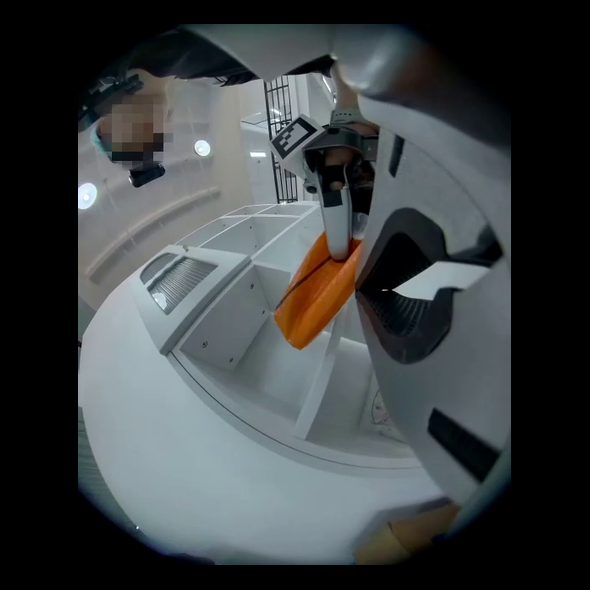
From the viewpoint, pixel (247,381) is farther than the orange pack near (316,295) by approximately 18.1 centimeters.
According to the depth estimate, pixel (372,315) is 7.6 centimeters from the camera.
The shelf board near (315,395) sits 13.2 centimeters from the camera.
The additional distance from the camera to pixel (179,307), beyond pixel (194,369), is 6.3 centimeters.
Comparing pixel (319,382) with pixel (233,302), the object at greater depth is pixel (233,302).
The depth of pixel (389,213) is 4.6 centimeters.
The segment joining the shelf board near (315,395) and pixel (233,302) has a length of 25.6 centimeters.
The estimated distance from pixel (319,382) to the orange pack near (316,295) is 11.2 centimeters.
